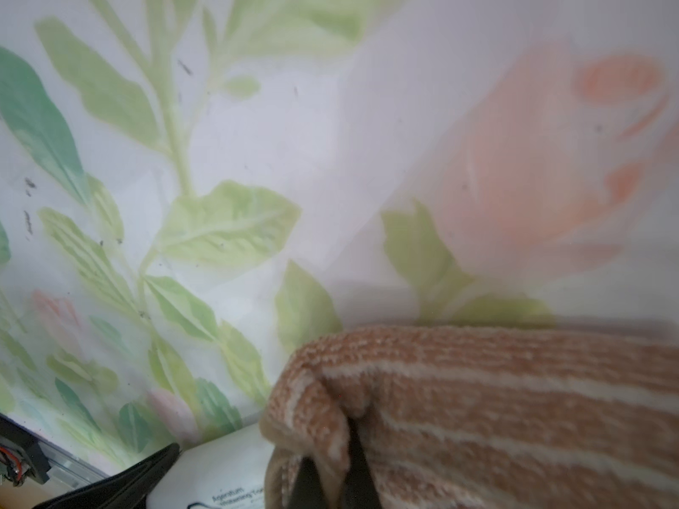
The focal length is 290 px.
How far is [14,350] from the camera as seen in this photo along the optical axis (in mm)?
196

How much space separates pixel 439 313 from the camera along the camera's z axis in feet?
0.28

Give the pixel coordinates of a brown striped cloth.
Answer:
(527,406)

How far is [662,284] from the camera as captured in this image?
0.212 feet

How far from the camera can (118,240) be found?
0.381 ft

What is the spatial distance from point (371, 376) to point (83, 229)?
0.13m

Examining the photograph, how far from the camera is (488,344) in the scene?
0.08 meters

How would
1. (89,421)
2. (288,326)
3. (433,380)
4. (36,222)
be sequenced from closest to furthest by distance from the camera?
1. (433,380)
2. (288,326)
3. (36,222)
4. (89,421)

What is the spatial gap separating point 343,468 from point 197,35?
109 millimetres

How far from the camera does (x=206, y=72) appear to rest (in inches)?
3.06

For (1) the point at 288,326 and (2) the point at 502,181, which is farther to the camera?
(1) the point at 288,326

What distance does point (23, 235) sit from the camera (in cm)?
13.5

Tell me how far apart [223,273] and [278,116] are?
0.187 feet

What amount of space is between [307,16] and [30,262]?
17.8cm

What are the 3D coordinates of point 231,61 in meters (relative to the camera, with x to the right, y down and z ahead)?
(-0.028, -0.047, 0.074)

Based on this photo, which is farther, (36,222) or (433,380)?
(36,222)

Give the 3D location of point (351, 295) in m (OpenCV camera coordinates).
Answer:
(0.004, 0.012, 0.091)

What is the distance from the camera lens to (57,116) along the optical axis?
99 millimetres
